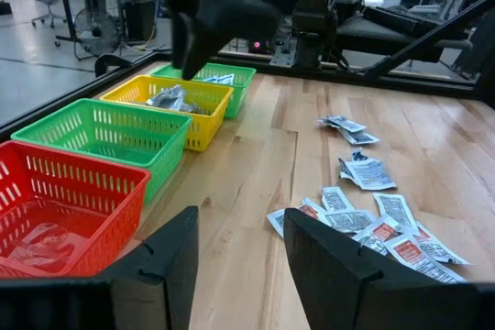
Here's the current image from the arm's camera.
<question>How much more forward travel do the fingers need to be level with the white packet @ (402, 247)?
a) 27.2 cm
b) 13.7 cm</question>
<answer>b</answer>
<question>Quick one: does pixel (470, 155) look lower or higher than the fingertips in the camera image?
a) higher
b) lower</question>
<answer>a</answer>
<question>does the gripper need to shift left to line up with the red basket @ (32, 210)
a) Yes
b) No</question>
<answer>a</answer>
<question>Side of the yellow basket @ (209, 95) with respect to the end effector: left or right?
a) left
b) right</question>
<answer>a</answer>
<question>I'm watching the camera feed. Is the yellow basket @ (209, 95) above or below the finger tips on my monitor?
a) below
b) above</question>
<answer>b</answer>
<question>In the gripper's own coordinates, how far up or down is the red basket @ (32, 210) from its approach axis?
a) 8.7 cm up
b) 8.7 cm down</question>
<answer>b</answer>
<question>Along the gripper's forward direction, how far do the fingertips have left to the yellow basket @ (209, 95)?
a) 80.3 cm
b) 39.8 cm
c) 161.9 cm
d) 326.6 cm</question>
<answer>b</answer>
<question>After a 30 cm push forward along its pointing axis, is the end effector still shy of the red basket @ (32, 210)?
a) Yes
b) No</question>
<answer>b</answer>
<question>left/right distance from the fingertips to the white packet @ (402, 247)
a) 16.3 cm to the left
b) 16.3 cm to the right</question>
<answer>b</answer>
